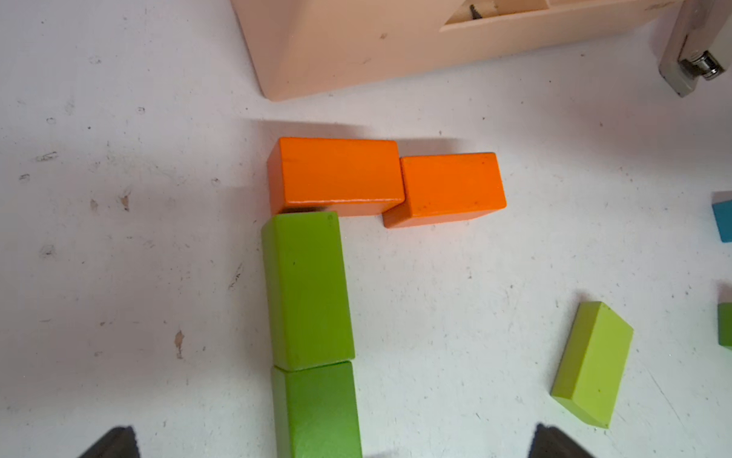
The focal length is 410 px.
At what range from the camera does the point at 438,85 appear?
0.822 ft

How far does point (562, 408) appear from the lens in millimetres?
244

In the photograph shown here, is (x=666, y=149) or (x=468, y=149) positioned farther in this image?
(x=666, y=149)

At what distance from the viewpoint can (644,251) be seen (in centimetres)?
29.8

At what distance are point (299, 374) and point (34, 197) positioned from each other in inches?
4.97

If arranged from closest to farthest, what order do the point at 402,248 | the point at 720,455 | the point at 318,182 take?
the point at 318,182 < the point at 402,248 < the point at 720,455

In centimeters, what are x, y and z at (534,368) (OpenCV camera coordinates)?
(9.4, 7.3, 24.1)

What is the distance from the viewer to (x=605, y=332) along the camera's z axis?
248 millimetres

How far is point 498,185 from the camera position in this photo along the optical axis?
8.52 inches

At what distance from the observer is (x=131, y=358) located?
158mm

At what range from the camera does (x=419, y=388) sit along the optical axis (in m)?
0.209

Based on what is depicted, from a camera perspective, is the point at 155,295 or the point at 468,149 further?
the point at 468,149

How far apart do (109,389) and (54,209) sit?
72 millimetres

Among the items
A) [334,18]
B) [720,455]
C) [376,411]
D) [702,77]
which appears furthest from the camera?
[702,77]

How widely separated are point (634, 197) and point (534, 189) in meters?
0.089

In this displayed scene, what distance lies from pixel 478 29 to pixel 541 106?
95 millimetres

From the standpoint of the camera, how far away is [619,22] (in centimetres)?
30.0

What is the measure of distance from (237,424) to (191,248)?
74 mm

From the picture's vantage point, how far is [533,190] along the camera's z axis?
10.48 inches

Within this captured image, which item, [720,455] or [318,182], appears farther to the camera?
[720,455]

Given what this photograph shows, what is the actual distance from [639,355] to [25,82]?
1.191ft

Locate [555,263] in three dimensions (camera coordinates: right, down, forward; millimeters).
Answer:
(115, 20, 262)

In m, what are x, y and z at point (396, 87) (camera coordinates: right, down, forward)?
(0.017, -0.077, 0.237)
